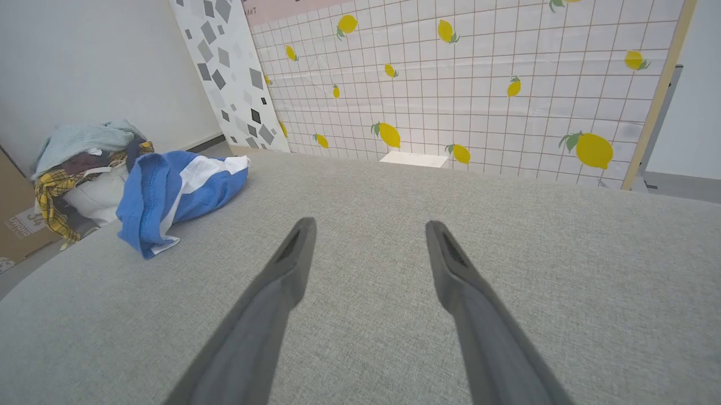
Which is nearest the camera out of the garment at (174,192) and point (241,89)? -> The nearer one is the garment at (174,192).
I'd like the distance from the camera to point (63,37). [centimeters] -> Looks like 128.6 cm.
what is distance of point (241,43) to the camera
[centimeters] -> 114.4 cm from the camera.
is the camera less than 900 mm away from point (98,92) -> No.
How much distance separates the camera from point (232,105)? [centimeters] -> 142.4 cm.
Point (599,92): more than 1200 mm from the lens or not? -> No.
